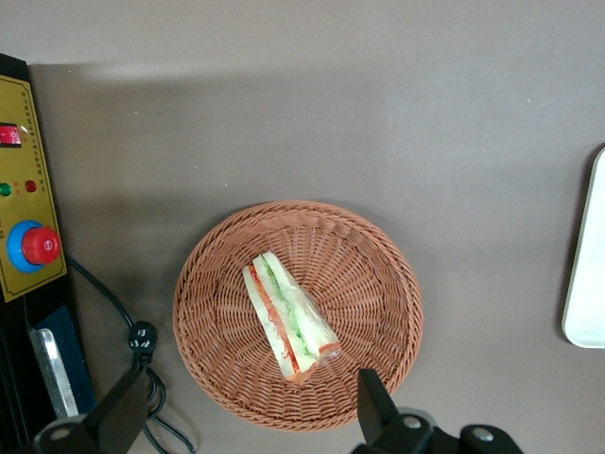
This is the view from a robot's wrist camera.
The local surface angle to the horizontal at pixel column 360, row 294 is 9°.
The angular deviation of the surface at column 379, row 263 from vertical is 28°.
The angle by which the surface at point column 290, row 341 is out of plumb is 48°.
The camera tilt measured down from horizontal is 79°.
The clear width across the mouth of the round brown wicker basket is 27 cm.
